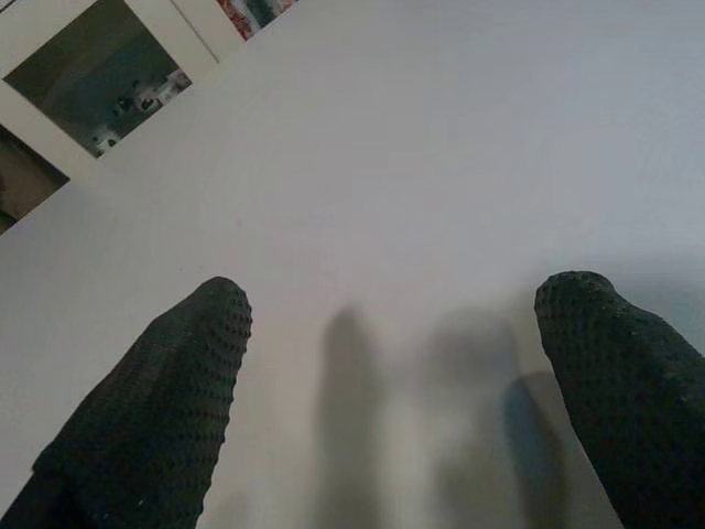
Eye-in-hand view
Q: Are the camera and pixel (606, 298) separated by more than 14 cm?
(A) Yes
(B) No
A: (B)
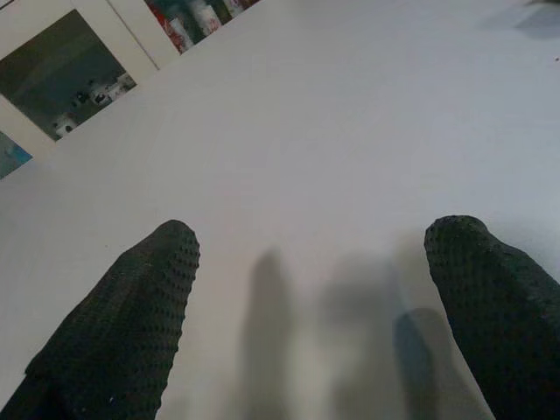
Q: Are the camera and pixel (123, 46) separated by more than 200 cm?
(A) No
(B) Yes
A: (A)
